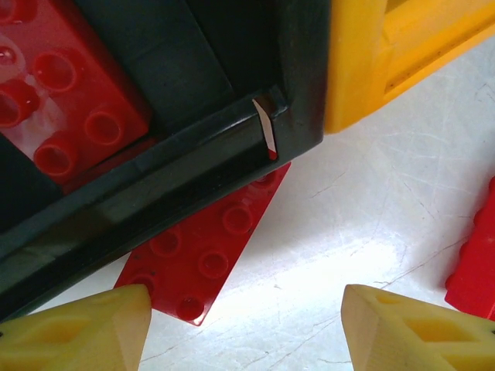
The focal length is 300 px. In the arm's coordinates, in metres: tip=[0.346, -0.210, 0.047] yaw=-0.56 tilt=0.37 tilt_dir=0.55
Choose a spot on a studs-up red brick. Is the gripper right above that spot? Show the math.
Studs-up red brick: pixel (184, 266)
Going straight down, the gripper lands at: (233, 267)
Gap right in the picture ≈ -0.019 m
Gap up in the picture ≈ 0.009 m
Picture right, in the arm's axes = (cos(yaw), sin(yaw)) = (cos(-0.56), sin(-0.56)) = (0.847, -0.531)
Picture up, in the arm's axes = (-sin(yaw), cos(yaw)) = (0.531, 0.847)
Move = gap right × picture right + gap up × picture up = -0.019 × (0.847, -0.531) + 0.009 × (0.531, 0.847) = (-0.011, 0.018) m
Goal = tip + move = (0.346, -0.210) + (-0.011, 0.018) = (0.335, -0.192) m
Length of the move = √((-0.011)² + 0.018²) = 0.021 m
Lined up (within 0.02 m)? 0.021 ≥ 0.02, so no
